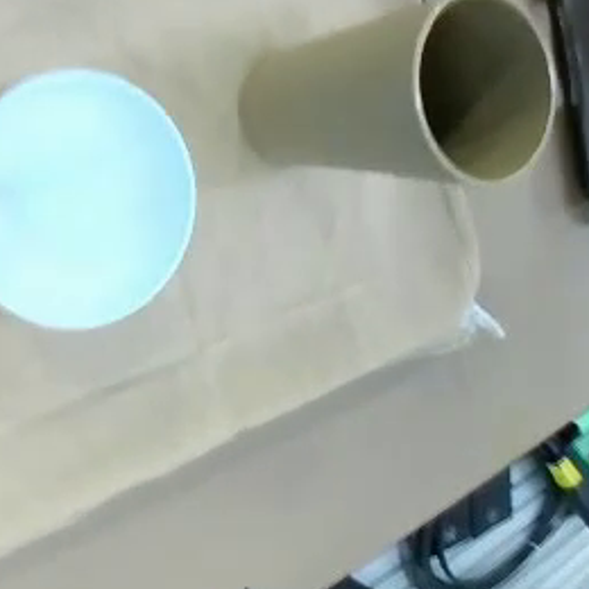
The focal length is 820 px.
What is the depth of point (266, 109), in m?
0.41
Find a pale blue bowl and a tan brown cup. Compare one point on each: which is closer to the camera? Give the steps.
Pale blue bowl: at (73, 189), depth ≈ 36.0 cm
Tan brown cup: at (461, 82), depth ≈ 40.3 cm
Depths: 36.0 < 40.3
Closer: pale blue bowl
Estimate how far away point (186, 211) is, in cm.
37.2
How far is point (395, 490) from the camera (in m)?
0.57
